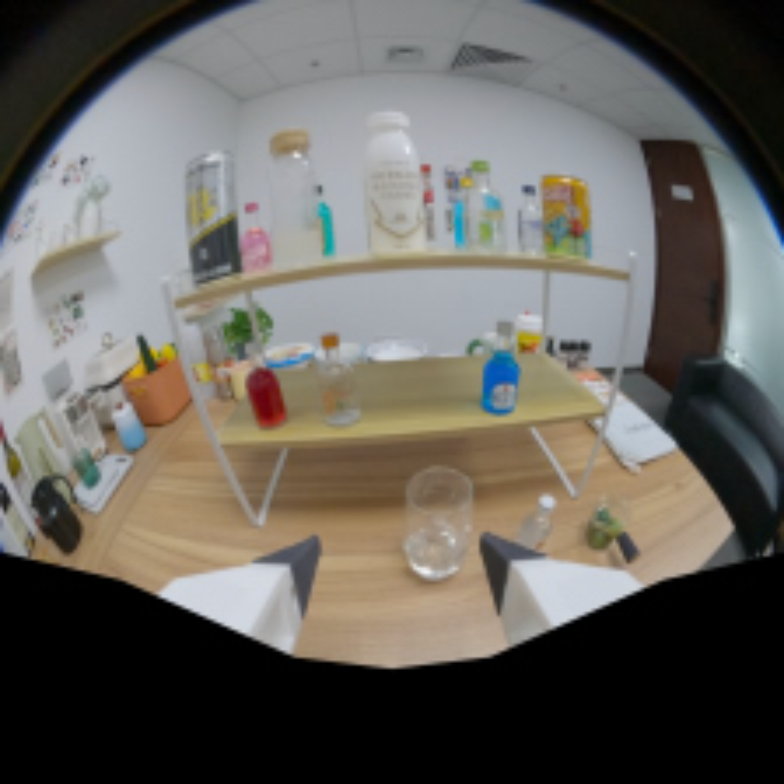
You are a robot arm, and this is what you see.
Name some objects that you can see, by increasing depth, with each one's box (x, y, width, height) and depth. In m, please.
- clear bottle with cork: [270, 130, 52, 140], 0.206 m
- black and silver can: [186, 150, 56, 134], 0.208 m
- white bottle: [364, 112, 63, 144], 0.209 m
- yellow can: [542, 175, 50, 84], 0.213 m
- small clear plastic bottle: [469, 161, 39, 95], 0.237 m
- white bottle: [518, 494, 38, 56], 0.283 m
- blue liquid bottle: [483, 322, 39, 94], 0.301 m
- clear bottle with cork: [318, 332, 42, 95], 0.302 m
- red liquid bottle: [245, 343, 42, 84], 0.308 m
- white bottle: [518, 186, 24, 70], 0.311 m
- clear drinking glass: [402, 466, 70, 115], 0.314 m
- pink bottle: [242, 203, 31, 70], 0.334 m
- two-tier wooden shelf: [164, 252, 470, 273], 0.371 m
- orange basket: [122, 357, 70, 67], 0.611 m

